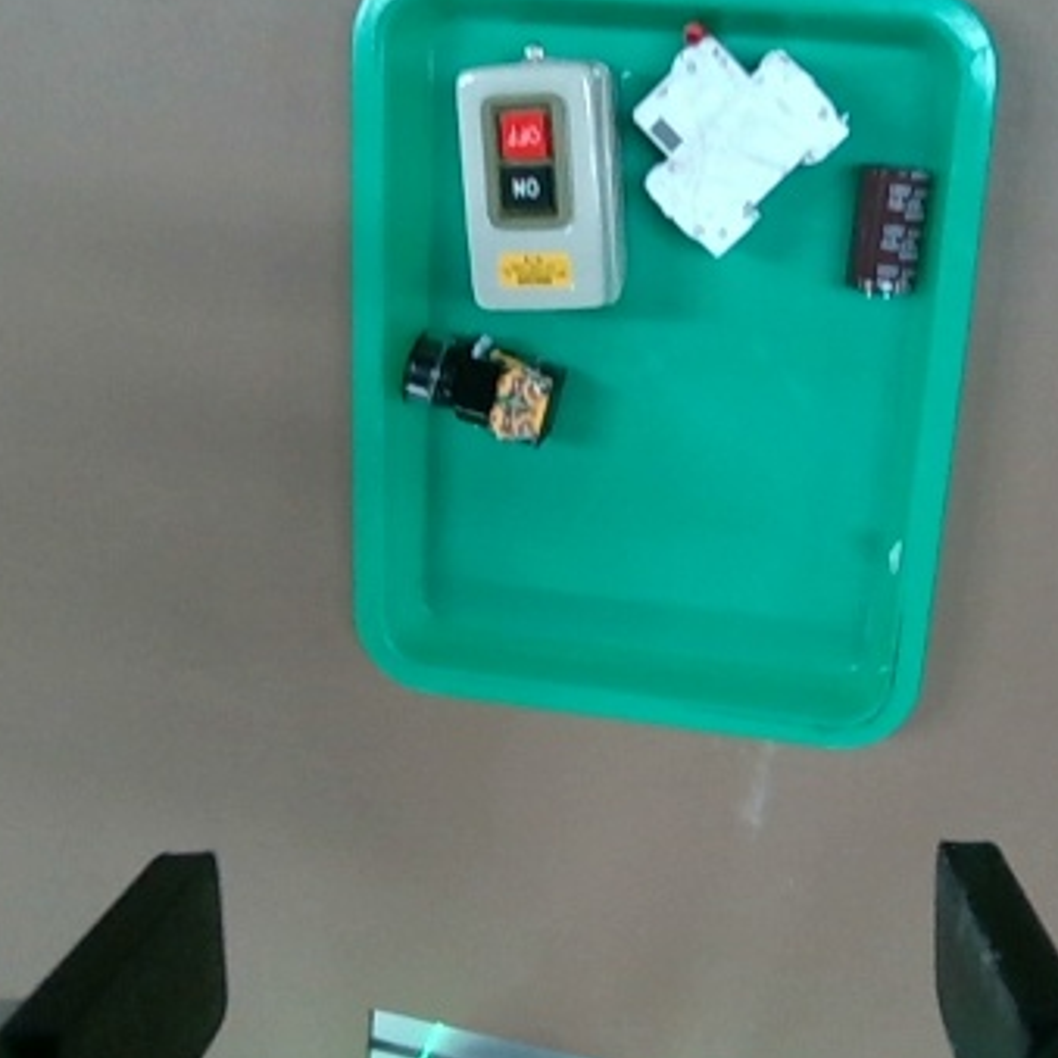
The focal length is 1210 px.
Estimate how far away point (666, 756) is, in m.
0.601
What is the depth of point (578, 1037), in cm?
65.8
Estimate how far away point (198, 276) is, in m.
0.572
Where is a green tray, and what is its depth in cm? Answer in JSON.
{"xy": [685, 557], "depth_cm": 56.8}
